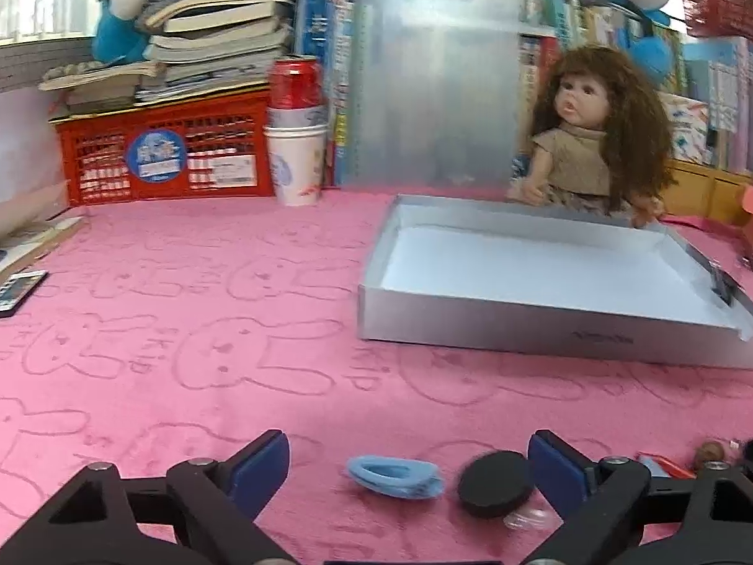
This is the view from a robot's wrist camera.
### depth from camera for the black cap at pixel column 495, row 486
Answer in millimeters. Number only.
176

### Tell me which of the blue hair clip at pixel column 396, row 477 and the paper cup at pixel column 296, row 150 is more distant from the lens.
paper cup

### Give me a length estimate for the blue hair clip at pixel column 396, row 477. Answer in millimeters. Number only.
41

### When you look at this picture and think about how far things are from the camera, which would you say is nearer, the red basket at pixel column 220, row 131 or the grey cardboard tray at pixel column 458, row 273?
grey cardboard tray

